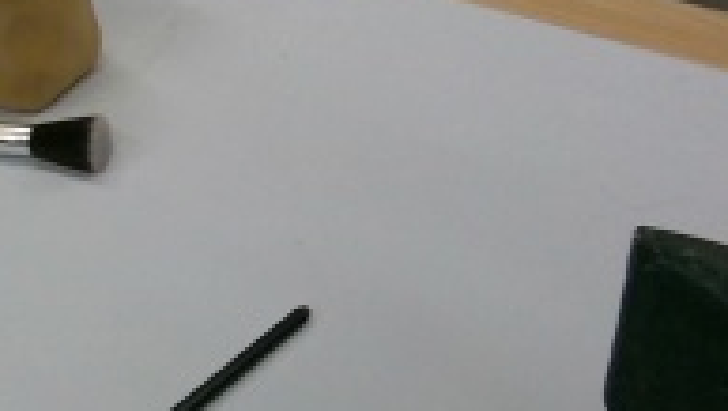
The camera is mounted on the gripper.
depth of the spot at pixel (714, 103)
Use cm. 38.7 cm
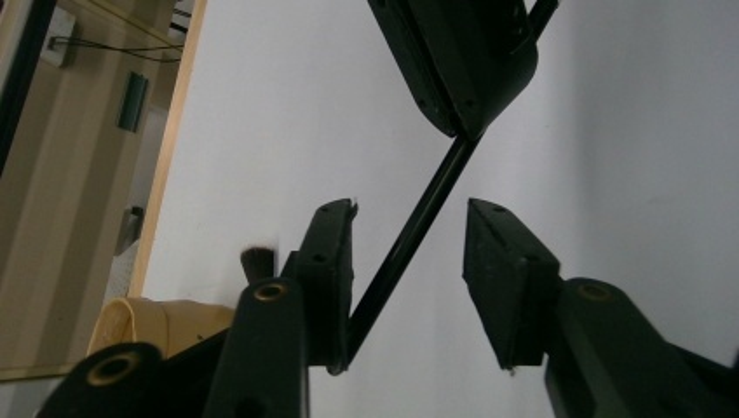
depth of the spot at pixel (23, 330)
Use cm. 108.2 cm
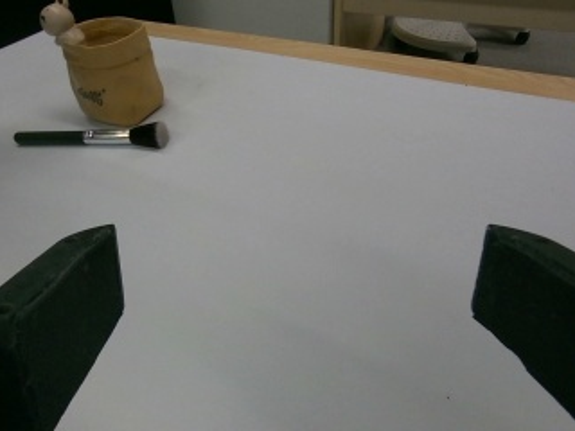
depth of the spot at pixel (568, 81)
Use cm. 42.0 cm
